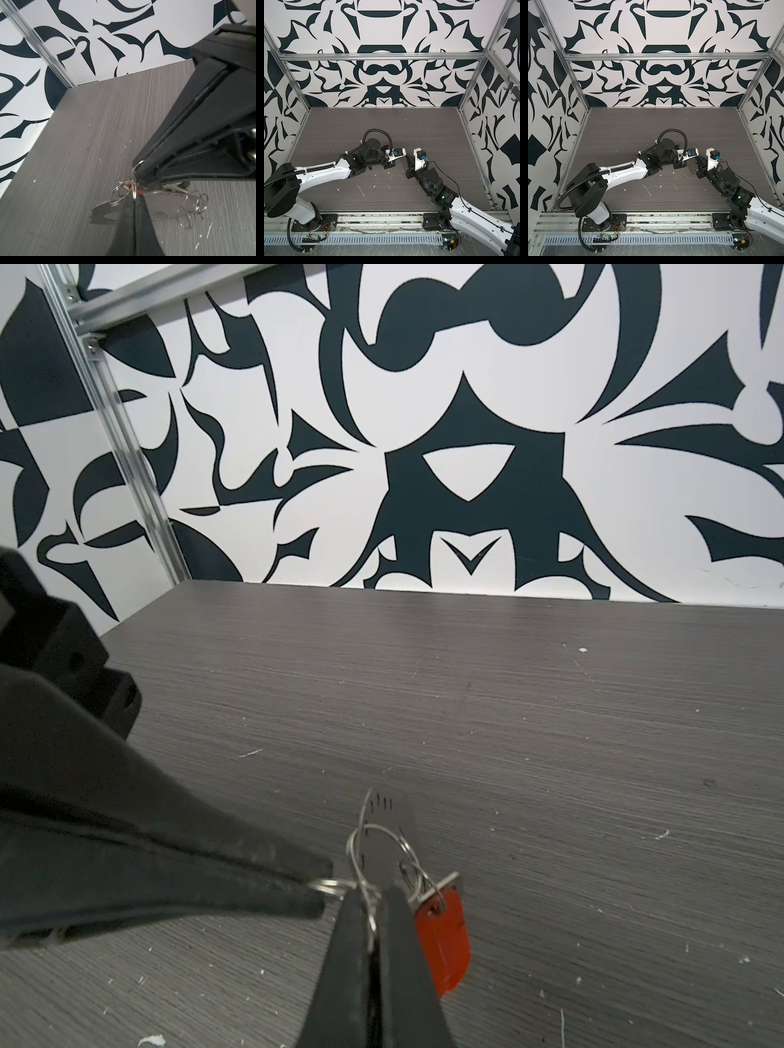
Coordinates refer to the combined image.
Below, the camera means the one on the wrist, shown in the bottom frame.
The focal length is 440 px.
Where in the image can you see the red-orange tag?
[445,943]

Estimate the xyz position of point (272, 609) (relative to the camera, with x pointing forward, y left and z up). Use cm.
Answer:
(69.8, 19.1, 6.9)

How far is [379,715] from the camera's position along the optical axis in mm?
440

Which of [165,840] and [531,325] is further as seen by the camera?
[531,325]

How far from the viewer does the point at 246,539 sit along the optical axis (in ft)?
2.46

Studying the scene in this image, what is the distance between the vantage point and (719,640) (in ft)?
1.50

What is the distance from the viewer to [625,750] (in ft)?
1.18

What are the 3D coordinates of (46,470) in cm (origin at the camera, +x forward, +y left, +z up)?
(65.6, 52.9, 26.4)

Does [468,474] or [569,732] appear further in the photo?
[468,474]

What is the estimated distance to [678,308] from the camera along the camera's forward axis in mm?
413

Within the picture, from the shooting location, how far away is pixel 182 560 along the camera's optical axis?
2.750ft

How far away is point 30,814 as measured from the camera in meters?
0.08

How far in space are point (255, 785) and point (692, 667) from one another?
16.73 inches

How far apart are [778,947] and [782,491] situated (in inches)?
16.20

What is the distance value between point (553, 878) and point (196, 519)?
0.76m

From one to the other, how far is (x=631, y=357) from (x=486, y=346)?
14.5 cm

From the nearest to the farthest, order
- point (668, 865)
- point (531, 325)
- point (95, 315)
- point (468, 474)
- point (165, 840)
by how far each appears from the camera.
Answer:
point (165, 840) < point (668, 865) < point (531, 325) < point (468, 474) < point (95, 315)

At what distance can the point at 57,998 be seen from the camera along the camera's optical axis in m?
0.27
